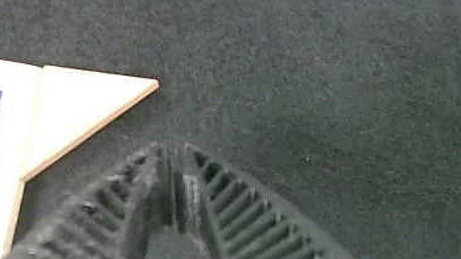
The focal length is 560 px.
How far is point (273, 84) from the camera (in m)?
0.187
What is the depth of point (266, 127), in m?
0.183
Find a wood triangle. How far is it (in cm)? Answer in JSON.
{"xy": [80, 114], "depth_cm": 17.0}
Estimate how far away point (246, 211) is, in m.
0.108
